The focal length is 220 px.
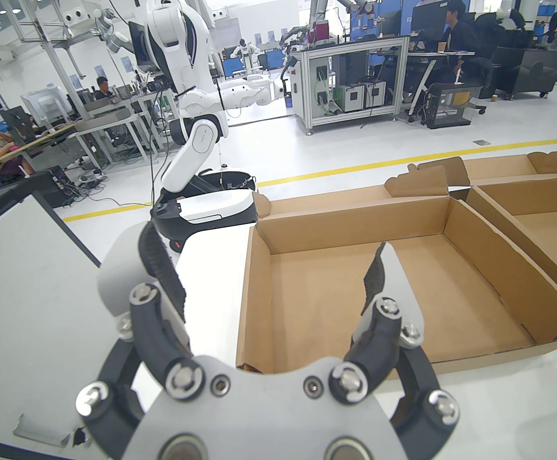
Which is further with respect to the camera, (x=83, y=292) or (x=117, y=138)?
(x=117, y=138)

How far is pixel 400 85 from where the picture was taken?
2.731m

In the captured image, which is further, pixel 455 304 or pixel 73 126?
pixel 73 126

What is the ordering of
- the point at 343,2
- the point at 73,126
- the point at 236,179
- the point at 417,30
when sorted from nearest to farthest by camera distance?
the point at 236,179 → the point at 417,30 → the point at 343,2 → the point at 73,126

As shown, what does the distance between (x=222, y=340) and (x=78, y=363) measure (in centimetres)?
35.9

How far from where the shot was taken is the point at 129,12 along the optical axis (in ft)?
10.664

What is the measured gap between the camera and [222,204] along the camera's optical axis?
1295 mm

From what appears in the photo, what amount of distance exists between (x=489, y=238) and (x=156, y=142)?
428.6 cm

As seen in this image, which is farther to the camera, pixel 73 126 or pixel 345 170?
pixel 73 126

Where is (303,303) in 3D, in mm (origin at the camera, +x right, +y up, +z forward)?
(35, -101, 301)

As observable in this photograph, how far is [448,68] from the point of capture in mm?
2487

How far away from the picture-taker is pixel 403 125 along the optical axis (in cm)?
276.3

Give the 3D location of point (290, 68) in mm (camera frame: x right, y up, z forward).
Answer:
(166, 2227, 2971)

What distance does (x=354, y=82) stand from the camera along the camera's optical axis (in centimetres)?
300.8

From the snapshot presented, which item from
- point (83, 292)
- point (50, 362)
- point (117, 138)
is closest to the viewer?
point (50, 362)

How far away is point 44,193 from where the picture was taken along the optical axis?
2.429 metres

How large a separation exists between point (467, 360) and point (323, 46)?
10.385ft

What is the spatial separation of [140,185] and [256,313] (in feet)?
9.659

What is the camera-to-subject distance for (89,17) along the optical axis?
281.5cm

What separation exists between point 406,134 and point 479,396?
2.991 metres

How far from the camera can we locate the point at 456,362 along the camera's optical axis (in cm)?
20.4

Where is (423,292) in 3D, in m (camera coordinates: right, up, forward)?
(0.190, -0.082, 0.289)

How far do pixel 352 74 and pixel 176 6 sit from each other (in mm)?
2899
